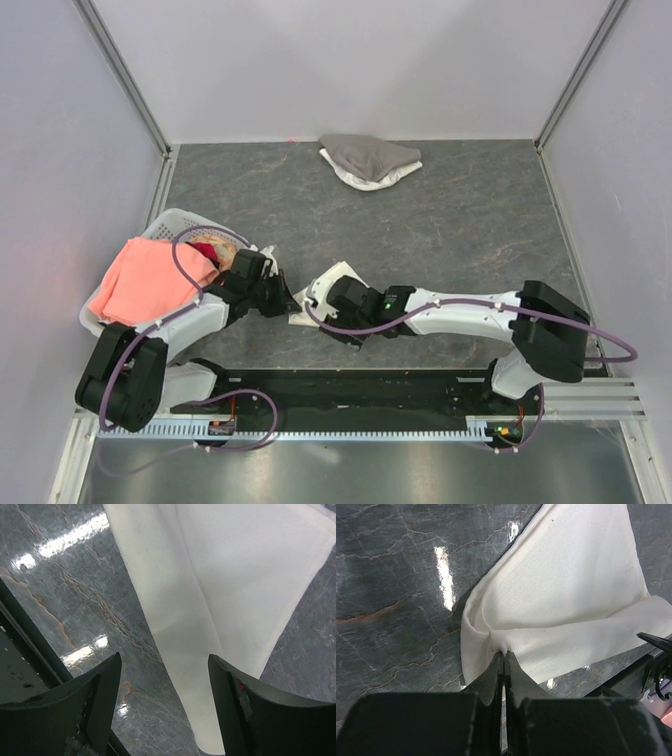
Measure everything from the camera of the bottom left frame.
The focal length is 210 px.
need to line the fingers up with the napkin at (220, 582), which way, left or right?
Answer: Right
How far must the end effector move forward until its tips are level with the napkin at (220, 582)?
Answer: Approx. 6.9 cm
